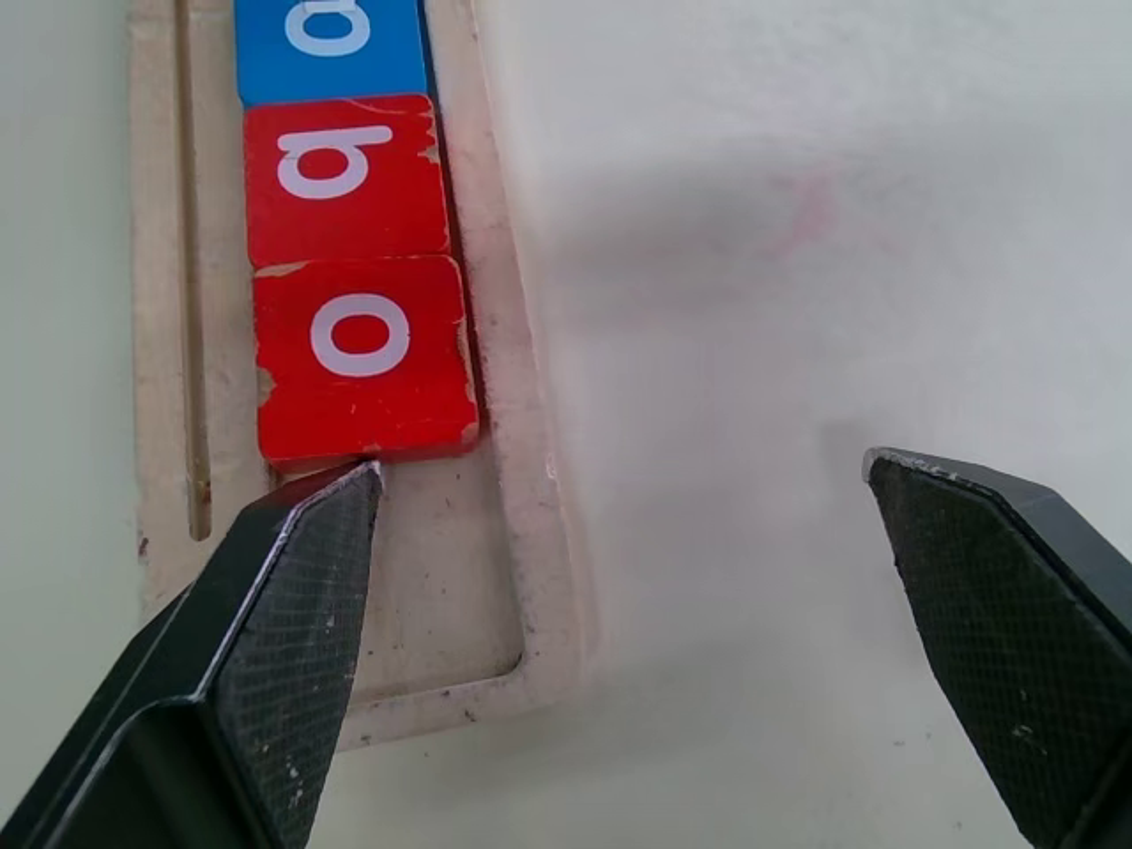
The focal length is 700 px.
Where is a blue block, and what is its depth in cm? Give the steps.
Pixel: (301, 48)
Endpoints: (238, 54), (422, 44)
Size in the image = sqrt((422 - 238)**2 + (54 - 44)**2) = 184 px
Real size ~ 3.1 cm
Depth = focal length * real size / size in the image = 700 * 3.1 / 184 = 11.8 cm
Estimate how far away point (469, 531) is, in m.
0.104
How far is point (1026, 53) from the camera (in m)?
0.151
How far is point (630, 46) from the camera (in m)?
0.141
